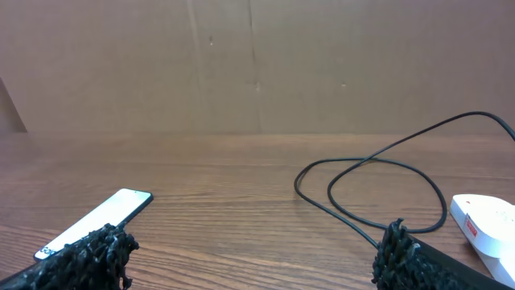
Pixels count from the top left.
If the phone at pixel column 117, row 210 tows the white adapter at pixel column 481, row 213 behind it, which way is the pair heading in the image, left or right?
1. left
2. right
1
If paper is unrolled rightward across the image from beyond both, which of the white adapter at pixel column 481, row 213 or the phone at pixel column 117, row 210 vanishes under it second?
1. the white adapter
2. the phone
1
